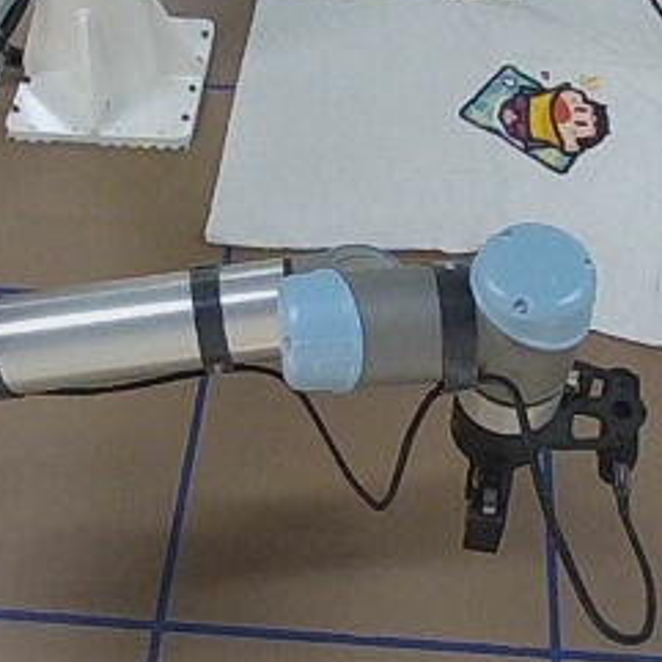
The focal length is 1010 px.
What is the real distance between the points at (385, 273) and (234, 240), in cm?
70.6
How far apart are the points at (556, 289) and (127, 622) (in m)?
0.637
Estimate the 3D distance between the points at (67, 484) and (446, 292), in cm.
65.0
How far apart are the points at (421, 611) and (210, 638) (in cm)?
21.5
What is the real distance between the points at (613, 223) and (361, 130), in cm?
37.4
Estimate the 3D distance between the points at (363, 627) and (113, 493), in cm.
31.0
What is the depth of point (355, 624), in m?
1.024
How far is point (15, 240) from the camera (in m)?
1.316
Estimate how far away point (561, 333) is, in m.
0.603
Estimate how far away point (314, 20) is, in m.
1.567
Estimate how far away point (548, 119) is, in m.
1.446
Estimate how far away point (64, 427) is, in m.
1.153
